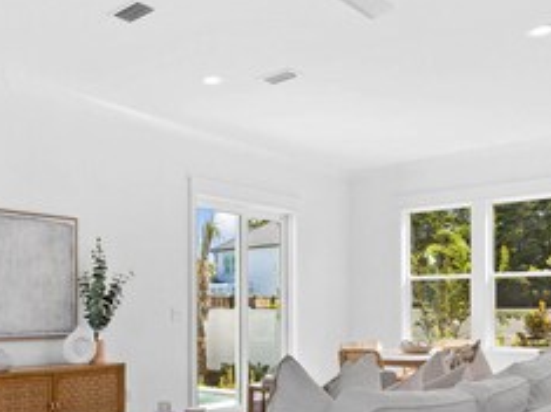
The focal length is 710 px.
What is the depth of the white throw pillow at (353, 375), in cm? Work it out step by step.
Edges: (323, 387), (383, 375)
Actual size ≈ 21.5 cm
Size in pixels = sqrt((383 - 323)^2 + (387 - 375)^2) = 61 px
Depth = focal length * actual size / size in pixels = 710 * 21.5 / 61 = 250.2 cm
